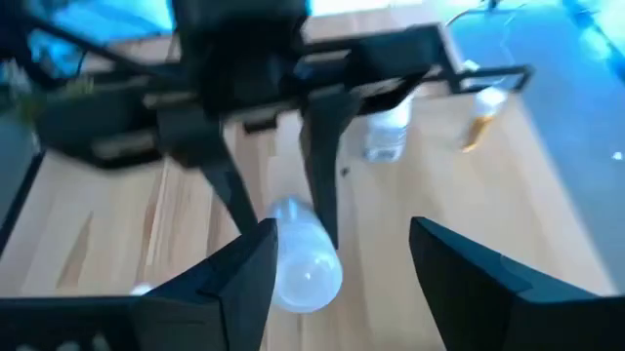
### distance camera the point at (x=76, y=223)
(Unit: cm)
48.1

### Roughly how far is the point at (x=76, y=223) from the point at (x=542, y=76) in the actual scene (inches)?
77.2

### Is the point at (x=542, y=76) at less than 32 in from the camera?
No

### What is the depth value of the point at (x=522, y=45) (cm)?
169.9

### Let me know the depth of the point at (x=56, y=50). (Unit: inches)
22.8

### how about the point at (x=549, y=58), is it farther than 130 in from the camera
No

